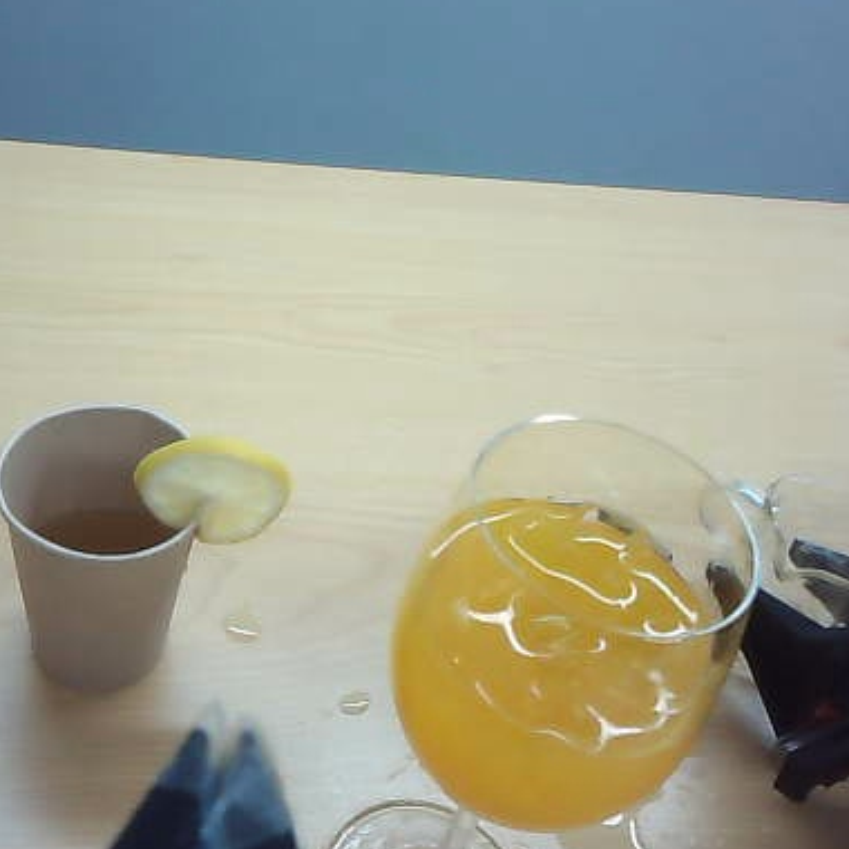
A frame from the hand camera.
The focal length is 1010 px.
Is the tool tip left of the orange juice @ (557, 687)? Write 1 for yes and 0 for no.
1

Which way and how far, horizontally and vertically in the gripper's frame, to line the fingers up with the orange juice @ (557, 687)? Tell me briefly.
You'd move 65mm right and 102mm down.

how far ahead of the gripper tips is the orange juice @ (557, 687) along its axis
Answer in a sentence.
The orange juice @ (557, 687) lies ahead of the gripper tips, along the gripper axis, by 108mm.

